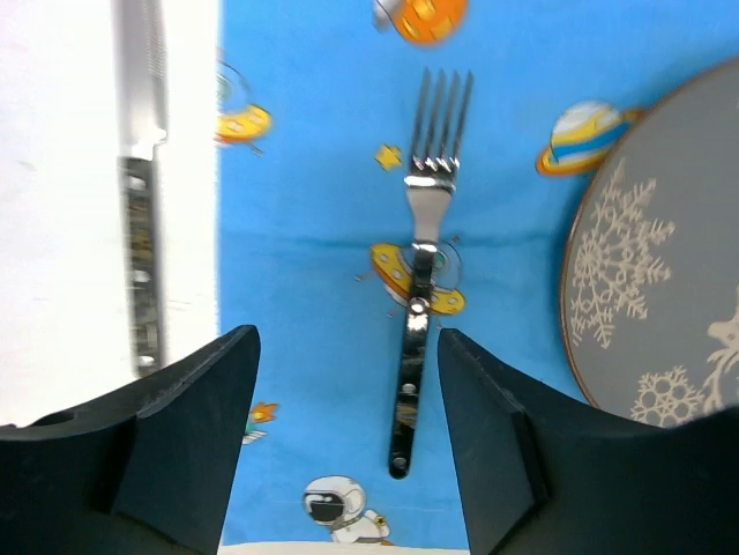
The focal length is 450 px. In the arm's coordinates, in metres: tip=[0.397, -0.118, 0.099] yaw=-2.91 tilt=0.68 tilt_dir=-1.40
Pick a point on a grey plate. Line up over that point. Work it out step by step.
Grey plate: pixel (650, 288)
Spot straight below the gripper: (345, 283)
Error right in the image ≈ 0.157 m
Error up in the image ≈ -0.001 m
Image right, in the arm's axes = (cos(yaw), sin(yaw)) = (cos(-2.91), sin(-2.91)) = (-0.973, -0.230)
Image up, in the arm's axes = (-sin(yaw), cos(yaw)) = (0.230, -0.973)
Move = error right * image right + error up * image up = 0.157 * (-0.973, -0.230) + (-0.001) * (0.230, -0.973) = (-0.153, -0.035) m
Target = tip + move = (0.397, -0.118) + (-0.153, -0.035) = (0.244, -0.153) m
Length of the move = sqrt((-0.153)^2 + (-0.035)^2) = 0.157 m
Lined up already (within 0.02 m)? 0.157 >= 0.02, so no
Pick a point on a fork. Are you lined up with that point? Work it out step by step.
Fork: pixel (432, 167)
Spot straight below the gripper: (345, 283)
Error right in the image ≈ 0.043 m
Error up in the image ≈ 0.059 m
Image right, in the arm's axes = (cos(yaw), sin(yaw)) = (cos(-2.91), sin(-2.91)) = (-0.973, -0.230)
Image up, in the arm's axes = (-sin(yaw), cos(yaw)) = (0.230, -0.973)
Move = error right * image right + error up * image up = 0.043 * (-0.973, -0.230) + 0.059 * (0.230, -0.973) = (-0.028, -0.067) m
Target = tip + move = (0.397, -0.118) + (-0.028, -0.067) = (0.369, -0.185) m
Length of the move = sqrt((-0.028)^2 + (-0.067)^2) = 0.073 m
Lined up (within 0.02 m)? 0.073 >= 0.02, so no
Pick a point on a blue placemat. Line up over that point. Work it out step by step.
Blue placemat: pixel (321, 74)
Spot straight below the gripper: (345, 283)
Error right in the image ≈ -0.012 m
Error up in the image ≈ 0.101 m
Image right, in the arm's axes = (cos(yaw), sin(yaw)) = (cos(-2.91), sin(-2.91)) = (-0.973, -0.230)
Image up, in the arm's axes = (-sin(yaw), cos(yaw)) = (0.230, -0.973)
Move = error right * image right + error up * image up = -0.012 * (-0.973, -0.230) + 0.101 * (0.230, -0.973) = (0.035, -0.096) m
Target = tip + move = (0.397, -0.118) + (0.035, -0.096) = (0.432, -0.214) m
Length of the move = sqrt(0.035^2 + (-0.096)^2) = 0.102 m
Lined up already (within 0.02 m)? 0.102 >= 0.02, so no
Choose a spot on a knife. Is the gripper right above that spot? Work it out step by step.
Knife: pixel (142, 86)
Spot straight below the gripper: (345, 283)
Error right in the image ≈ -0.097 m
Error up in the image ≈ 0.096 m
Image right, in the arm's axes = (cos(yaw), sin(yaw)) = (cos(-2.91), sin(-2.91)) = (-0.973, -0.230)
Image up, in the arm's axes = (-sin(yaw), cos(yaw)) = (0.230, -0.973)
Move = error right * image right + error up * image up = -0.097 * (-0.973, -0.230) + 0.096 * (0.230, -0.973) = (0.116, -0.071) m
Target = tip + move = (0.397, -0.118) + (0.116, -0.071) = (0.513, -0.189) m
Length of the move = sqrt(0.116^2 + (-0.071)^2) = 0.136 m
Lined up (within 0.02 m)? 0.136 >= 0.02, so no
